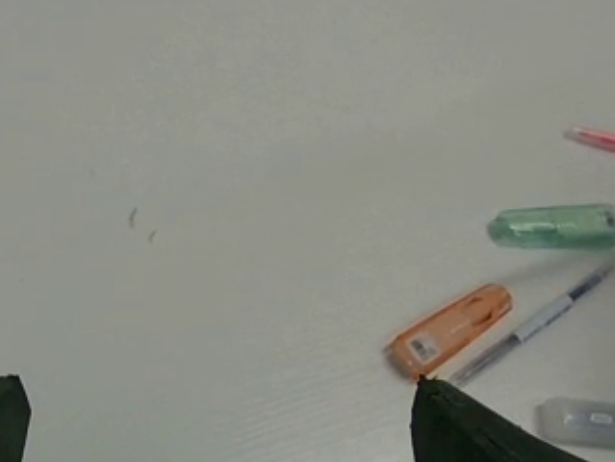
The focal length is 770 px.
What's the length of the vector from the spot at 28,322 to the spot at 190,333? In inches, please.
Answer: approx. 3.4 inches
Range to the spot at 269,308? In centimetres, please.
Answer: approx. 43.4 centimetres
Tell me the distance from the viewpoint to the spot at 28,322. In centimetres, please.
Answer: approx. 39.8 centimetres
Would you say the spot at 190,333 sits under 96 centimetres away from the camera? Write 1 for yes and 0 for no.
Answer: 1
